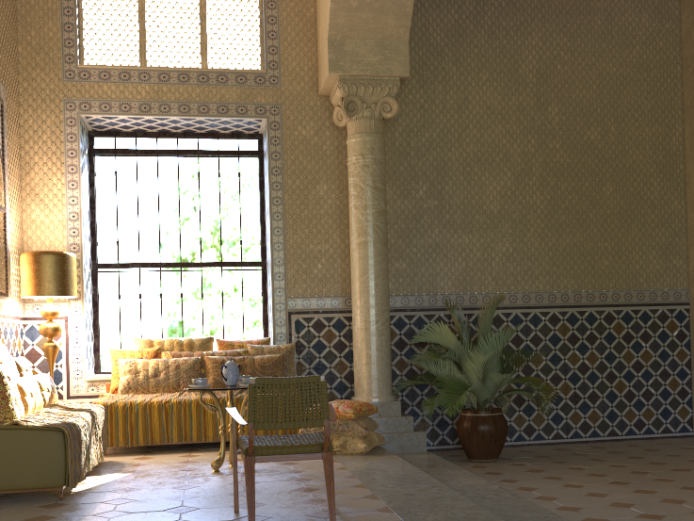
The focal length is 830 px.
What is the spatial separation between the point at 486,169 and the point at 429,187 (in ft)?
3.31

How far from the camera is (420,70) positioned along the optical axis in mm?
13816

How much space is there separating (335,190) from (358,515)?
287 inches

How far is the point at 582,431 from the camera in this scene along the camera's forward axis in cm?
1369

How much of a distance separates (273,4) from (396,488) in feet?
27.7

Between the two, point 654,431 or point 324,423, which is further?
point 654,431

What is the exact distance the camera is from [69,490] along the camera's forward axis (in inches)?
336

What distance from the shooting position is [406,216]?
44.4 ft

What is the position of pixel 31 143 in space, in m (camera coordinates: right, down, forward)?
(-4.69, -1.72, 12.70)

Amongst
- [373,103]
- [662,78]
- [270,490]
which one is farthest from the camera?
[662,78]

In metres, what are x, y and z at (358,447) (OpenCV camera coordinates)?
(0.14, 2.39, 10.47)

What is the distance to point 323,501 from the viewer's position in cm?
752

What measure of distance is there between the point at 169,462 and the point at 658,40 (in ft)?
35.2

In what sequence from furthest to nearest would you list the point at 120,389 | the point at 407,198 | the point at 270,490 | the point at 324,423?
the point at 407,198 → the point at 120,389 → the point at 270,490 → the point at 324,423

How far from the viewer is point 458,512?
22.6 feet

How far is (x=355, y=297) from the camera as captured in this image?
1250cm

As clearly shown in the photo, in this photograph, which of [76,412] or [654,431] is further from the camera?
[654,431]

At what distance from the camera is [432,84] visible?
544 inches

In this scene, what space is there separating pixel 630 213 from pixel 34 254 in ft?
31.2

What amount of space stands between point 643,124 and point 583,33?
6.07 feet

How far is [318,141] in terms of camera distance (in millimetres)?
13426

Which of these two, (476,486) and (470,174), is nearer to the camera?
(476,486)

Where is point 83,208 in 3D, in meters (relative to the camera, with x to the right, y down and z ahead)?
(-4.01, -0.78, 12.88)
